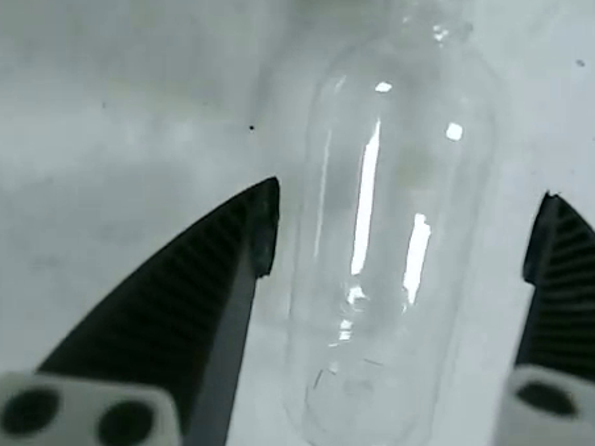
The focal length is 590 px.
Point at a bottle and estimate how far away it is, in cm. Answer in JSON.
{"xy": [402, 137], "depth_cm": 15.0}
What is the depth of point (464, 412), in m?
0.19
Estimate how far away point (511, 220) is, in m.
0.17
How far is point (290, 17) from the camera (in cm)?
13.7
